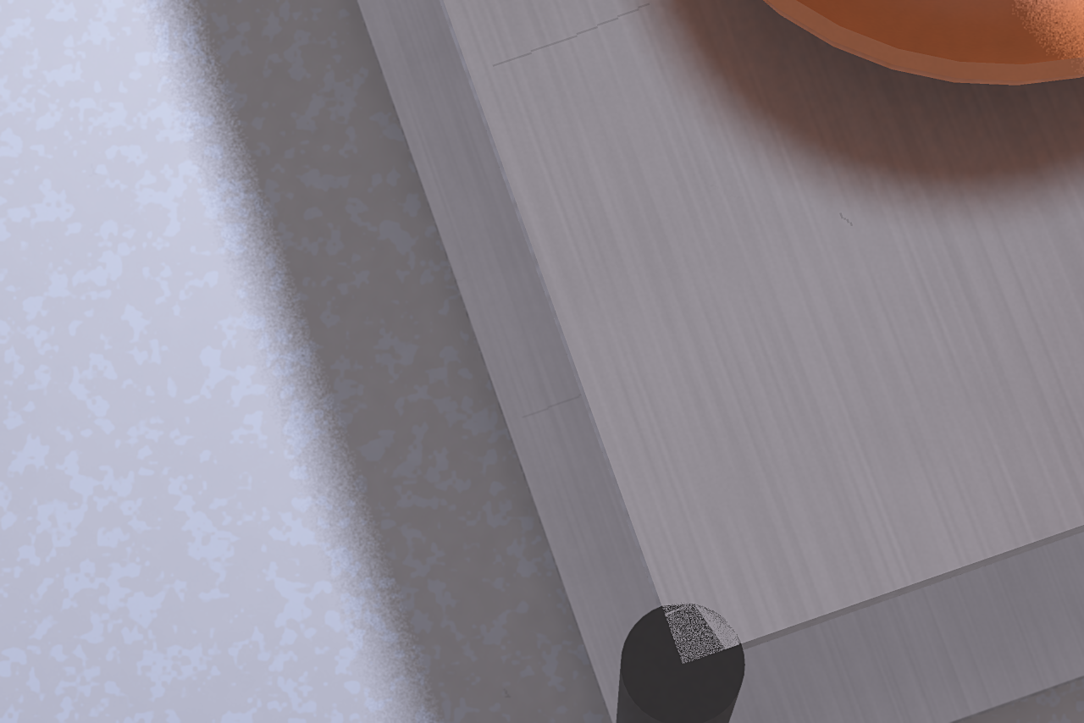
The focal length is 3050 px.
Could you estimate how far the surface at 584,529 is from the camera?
about 0.814 m
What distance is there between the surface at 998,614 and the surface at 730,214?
about 0.288 m
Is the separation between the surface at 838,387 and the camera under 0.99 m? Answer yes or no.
yes
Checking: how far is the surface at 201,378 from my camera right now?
about 0.835 m
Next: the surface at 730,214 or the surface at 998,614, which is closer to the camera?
the surface at 730,214
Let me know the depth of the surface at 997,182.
about 0.549 m
